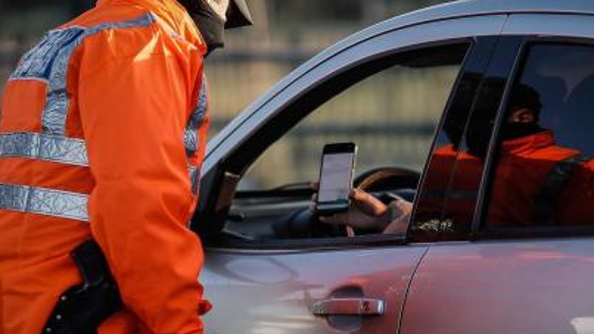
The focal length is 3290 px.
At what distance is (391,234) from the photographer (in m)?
7.46

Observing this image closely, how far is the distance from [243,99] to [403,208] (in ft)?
70.1

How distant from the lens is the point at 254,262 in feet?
26.5

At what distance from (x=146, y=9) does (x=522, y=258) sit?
1.14m

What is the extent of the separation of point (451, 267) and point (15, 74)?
3.84 feet

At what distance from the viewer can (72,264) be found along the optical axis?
23.1 ft

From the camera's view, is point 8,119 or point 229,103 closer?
point 8,119

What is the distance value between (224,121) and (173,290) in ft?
75.7

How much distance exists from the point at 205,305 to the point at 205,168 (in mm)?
1171

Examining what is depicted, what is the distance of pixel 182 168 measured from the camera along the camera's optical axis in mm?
6878

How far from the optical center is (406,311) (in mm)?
7032

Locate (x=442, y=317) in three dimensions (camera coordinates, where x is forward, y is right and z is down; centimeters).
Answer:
(682, 30, 31)

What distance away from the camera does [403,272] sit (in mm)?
7157

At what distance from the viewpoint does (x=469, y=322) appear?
669 cm

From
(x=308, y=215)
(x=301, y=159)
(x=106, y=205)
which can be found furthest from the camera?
(x=301, y=159)

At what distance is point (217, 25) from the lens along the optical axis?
754cm

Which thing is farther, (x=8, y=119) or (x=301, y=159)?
(x=301, y=159)

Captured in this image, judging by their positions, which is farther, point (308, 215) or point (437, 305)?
point (308, 215)

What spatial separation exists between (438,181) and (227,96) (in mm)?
22713

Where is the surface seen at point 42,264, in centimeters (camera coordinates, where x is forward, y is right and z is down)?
(704, -55, 21)

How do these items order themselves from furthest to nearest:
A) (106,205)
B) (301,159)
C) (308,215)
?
(301,159) → (308,215) → (106,205)

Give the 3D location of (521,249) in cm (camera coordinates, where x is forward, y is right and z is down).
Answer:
(663, 45, 17)

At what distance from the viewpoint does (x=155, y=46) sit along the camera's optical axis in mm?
6974
